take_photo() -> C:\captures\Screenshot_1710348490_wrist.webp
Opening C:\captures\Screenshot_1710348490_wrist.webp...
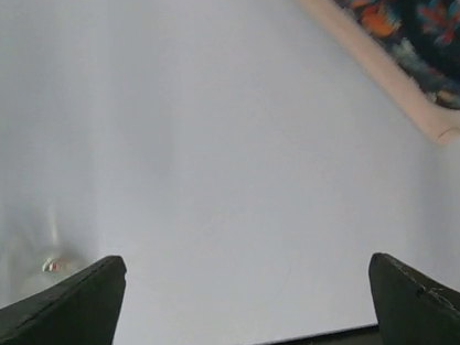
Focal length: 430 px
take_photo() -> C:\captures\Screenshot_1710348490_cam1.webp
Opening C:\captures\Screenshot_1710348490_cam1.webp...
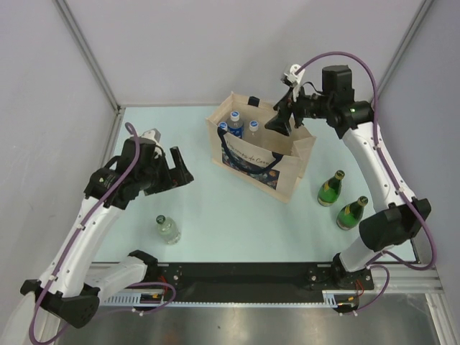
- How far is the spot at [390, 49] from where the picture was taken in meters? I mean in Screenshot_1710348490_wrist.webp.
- 0.394m
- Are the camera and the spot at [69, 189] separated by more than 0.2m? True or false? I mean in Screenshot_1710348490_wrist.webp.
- True
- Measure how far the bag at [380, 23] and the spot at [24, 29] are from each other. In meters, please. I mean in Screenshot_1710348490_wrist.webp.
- 0.276m
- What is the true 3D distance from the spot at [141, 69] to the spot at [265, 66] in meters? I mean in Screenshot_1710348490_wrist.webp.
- 0.112m
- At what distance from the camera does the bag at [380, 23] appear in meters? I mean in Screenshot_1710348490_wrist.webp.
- 0.359m
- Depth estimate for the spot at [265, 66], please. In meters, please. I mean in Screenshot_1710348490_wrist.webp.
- 0.403m
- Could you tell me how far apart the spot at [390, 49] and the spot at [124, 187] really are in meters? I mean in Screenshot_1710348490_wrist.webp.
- 0.266m
